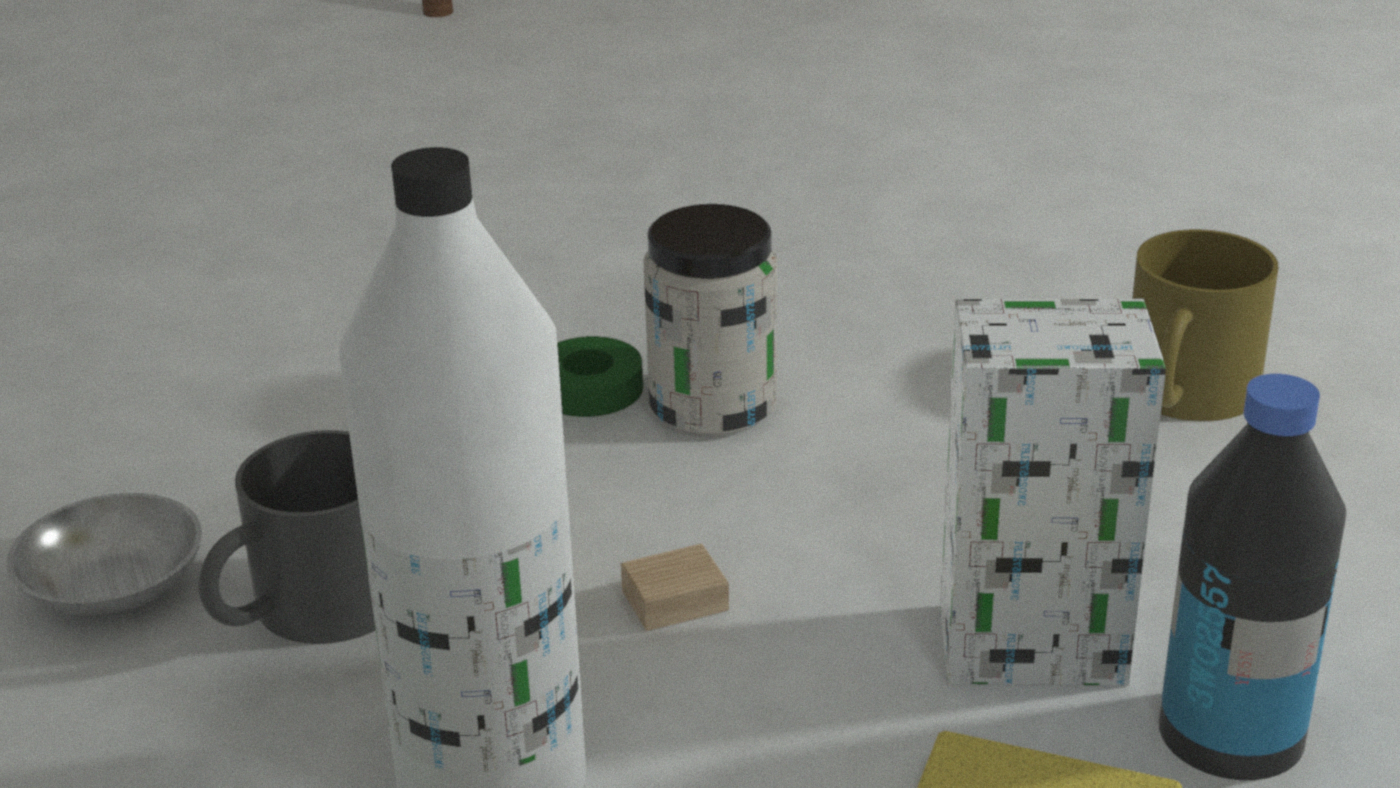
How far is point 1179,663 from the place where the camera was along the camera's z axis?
35.16 inches

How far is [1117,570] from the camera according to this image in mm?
922

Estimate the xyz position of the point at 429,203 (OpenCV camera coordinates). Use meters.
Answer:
(-0.103, -0.073, 0.746)

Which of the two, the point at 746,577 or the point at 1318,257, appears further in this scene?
the point at 1318,257

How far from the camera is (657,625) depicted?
3.292 ft

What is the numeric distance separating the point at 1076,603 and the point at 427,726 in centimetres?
31.3

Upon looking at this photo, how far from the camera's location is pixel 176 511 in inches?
41.99

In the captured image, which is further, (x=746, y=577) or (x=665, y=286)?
(x=665, y=286)

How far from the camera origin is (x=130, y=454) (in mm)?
1161

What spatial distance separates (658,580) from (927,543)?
0.513ft

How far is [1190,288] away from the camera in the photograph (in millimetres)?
1126

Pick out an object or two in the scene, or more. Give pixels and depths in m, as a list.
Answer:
- mug (297,549): 0.971 m
- box (1048,489): 0.901 m

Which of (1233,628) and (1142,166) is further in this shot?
(1142,166)

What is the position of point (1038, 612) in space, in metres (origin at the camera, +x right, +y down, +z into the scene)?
(0.162, 0.105, 0.937)

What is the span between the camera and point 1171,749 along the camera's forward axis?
91.6 centimetres

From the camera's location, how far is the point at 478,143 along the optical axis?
154.4 centimetres

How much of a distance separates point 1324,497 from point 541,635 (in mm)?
340

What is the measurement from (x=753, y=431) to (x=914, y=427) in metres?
0.096
